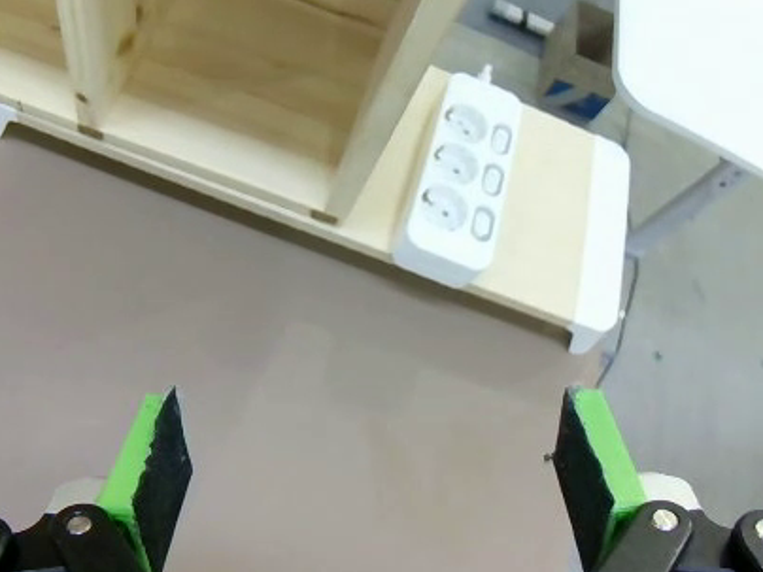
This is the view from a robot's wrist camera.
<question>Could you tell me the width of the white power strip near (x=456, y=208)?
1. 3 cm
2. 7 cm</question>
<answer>2</answer>
